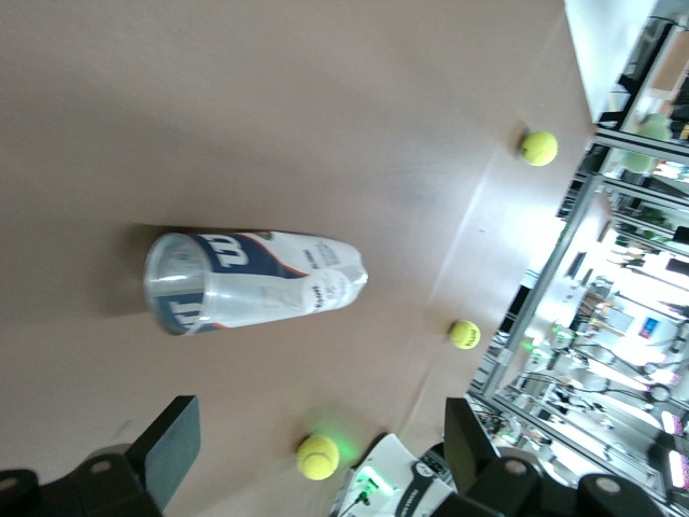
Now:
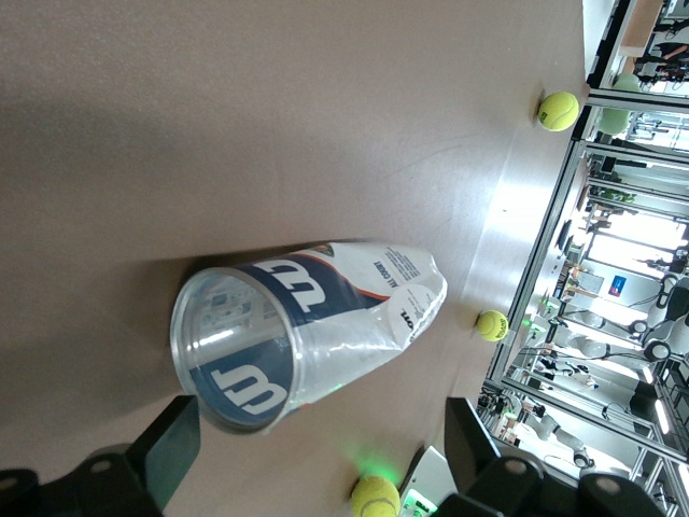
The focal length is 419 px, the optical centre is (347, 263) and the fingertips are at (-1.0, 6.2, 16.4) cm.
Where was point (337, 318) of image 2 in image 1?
[251, 276]
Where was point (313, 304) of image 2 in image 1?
[234, 264]
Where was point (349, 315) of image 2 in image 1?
[263, 277]
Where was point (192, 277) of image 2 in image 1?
[161, 237]
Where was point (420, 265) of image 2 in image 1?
[343, 257]
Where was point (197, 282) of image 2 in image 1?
[165, 241]
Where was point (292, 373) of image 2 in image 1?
[206, 300]
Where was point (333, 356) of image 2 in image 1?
[240, 298]
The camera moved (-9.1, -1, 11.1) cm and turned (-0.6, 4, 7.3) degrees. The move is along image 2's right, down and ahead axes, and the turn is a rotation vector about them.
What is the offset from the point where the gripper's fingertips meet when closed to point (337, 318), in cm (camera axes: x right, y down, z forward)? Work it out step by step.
Same point in image 1: (251, 276)
Lens distortion: small
Corrected for the turn = (251, 276) rotated by (0.6, -4, -7.3) degrees = (222, 286)
Parallax in x = 222 - 337 = -115 px
Pixels from centre = 222 - 347 = -125 px
Depth = (focal length * move right - pixels from centre * move ahead) / parallax = (419 * (-9.1) - (-125) * 11.1) / (-115) = (-3812.9 - (-1387.5)) / (-115) = -2425.4 / (-115) = 21.1 cm
Right of the camera = (x - centre x) * depth / focal length = (337 - 347) * 21.1 / 419 = -0.5 cm
Down from the camera = (y - centre y) * depth / focal length = (318 - 263) * 21.1 / 419 = 2.8 cm
From the fingertips = (right, down, depth) - fingertips = (-0.5, 2.8, 21.1) - (-1.0, 6.2, 16.4) = (0.5, -3.4, 4.7) cm
Between the fingers? no
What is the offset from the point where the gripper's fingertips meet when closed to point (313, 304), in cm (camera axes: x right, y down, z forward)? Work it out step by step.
Same point in image 1: (234, 264)
Lens distortion: small
Corrected for the turn = (234, 264) rotated by (0.6, -4, -7.3) degrees = (203, 276)
Parallax in x = 203 - 313 = -110 px
Pixels from centre = 203 - 347 = -144 px
Depth = (focal length * move right - pixels from centre * move ahead) / parallax = (419 * (-9.1) - (-144) * 11.1) / (-110) = (-3812.9 - (-1598.4)) / (-110) = -2214.5 / (-110) = 20.1 cm
Right of the camera = (x - centre x) * depth / focal length = (313 - 347) * 20.1 / 419 = -1.6 cm
Down from the camera = (y - centre y) * depth / focal length = (304 - 263) * 20.1 / 419 = 2.0 cm
From the fingertips = (right, down, depth) - fingertips = (-1.6, 2.0, 20.1) - (-1.0, 6.2, 16.4) = (-0.6, -4.2, 3.7) cm
Between the fingers? no
